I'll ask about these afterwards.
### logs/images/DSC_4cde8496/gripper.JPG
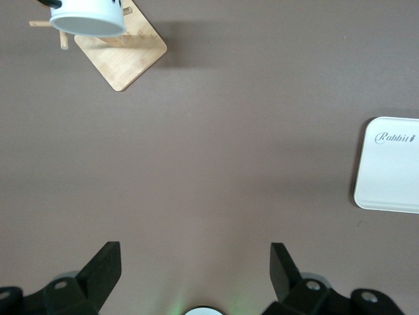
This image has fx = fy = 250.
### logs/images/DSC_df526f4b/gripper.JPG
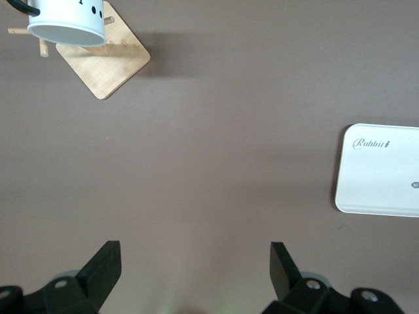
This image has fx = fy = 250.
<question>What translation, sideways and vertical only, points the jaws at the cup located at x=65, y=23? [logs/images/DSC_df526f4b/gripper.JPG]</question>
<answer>left: 167 millimeters, then up: 214 millimeters</answer>
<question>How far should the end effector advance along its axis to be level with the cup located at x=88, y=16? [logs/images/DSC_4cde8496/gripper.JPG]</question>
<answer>roughly 164 millimeters</answer>
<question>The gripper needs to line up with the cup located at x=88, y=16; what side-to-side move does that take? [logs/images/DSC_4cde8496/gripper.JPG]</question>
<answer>left: 141 millimeters</answer>
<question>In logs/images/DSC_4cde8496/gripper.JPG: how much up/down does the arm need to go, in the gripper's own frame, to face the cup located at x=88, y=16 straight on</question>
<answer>up: 225 millimeters</answer>
